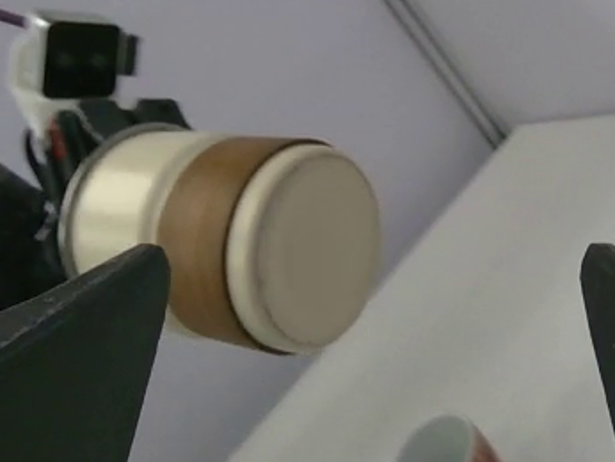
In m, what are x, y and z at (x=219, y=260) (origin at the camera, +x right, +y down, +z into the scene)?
(-0.024, 0.008, 0.201)

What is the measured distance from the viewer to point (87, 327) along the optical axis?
4.65 inches

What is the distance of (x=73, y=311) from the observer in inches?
4.46

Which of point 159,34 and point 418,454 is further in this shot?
point 159,34

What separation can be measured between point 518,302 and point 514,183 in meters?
0.241

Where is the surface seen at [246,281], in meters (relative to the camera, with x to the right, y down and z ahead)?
(-0.016, 0.014, 0.198)

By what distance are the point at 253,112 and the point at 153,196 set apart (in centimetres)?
71.1

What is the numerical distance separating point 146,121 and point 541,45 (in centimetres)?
63.5

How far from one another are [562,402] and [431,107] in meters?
0.569

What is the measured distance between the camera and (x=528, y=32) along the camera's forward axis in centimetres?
83.2

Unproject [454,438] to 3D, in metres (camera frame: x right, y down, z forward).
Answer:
(0.104, 0.146, 0.498)

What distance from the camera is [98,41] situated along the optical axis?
1.223 ft

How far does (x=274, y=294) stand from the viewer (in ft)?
0.668

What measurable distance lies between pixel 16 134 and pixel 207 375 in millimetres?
362

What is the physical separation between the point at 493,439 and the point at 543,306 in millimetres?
145

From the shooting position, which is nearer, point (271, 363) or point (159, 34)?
point (159, 34)

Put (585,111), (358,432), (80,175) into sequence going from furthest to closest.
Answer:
(585,111)
(358,432)
(80,175)

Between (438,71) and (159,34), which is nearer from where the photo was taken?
(159,34)

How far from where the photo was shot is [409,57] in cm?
99.7

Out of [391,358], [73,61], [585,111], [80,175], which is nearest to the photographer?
[80,175]

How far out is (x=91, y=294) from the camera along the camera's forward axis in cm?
12.0

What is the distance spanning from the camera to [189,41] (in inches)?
34.57

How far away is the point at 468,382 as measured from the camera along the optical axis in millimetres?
649
